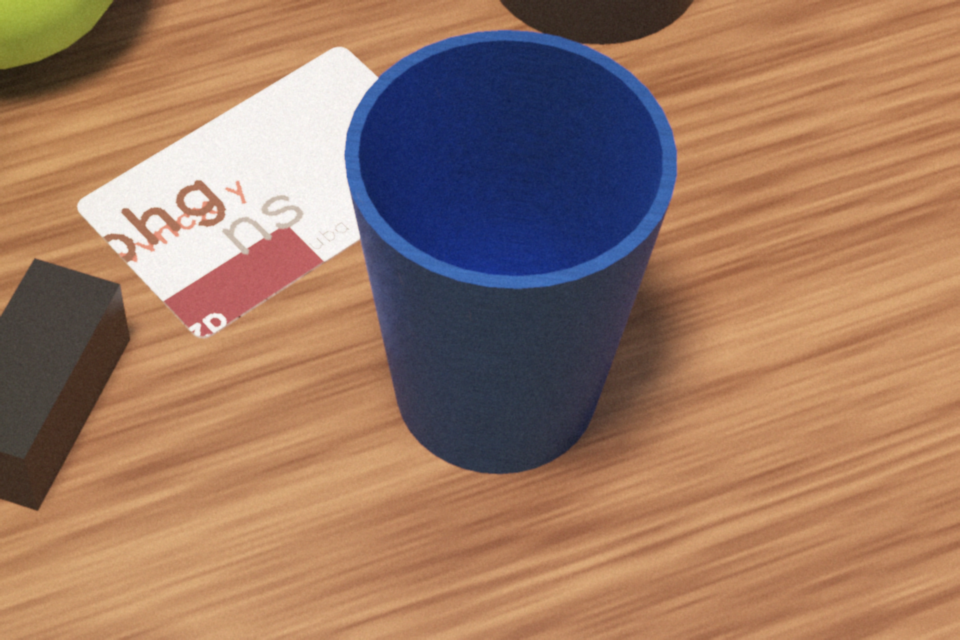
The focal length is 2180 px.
Input: What's the range from the camera to the cup seen at (506, 201)? In mm, please. No need to be exact.
Output: Approx. 503 mm.
Input: Which is closest to the camera between the point at (500, 57) and the card seen at (241, 198)?
Output: The point at (500, 57).
Input: Does the point at (373, 22) appear deeper in the image than the point at (573, 343)?
Output: Yes.
